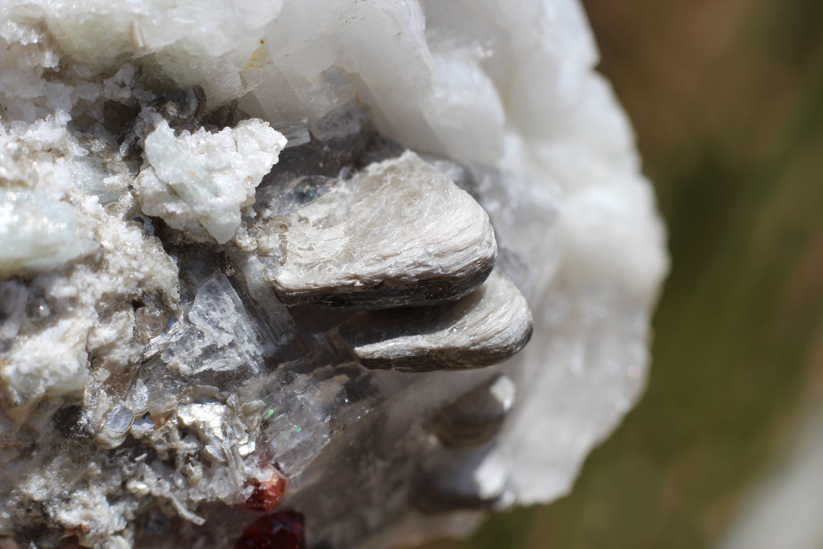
Q: what is distance between the pearly mica sheet seen at (388,240) and the white feldspar crystal seen at (205,175)
A: 1.7 cm
Q: Determine the physical width of the white feldspar crystal seen at (205,175).
A: 1.4 cm
Q: Please report the distance between the lens and the pearly mica sheet seen at (388,240).
A: 8.7 cm
Q: Give me the range from the camera to the white feldspar crystal seen at (205,175).
A: 8.5 cm
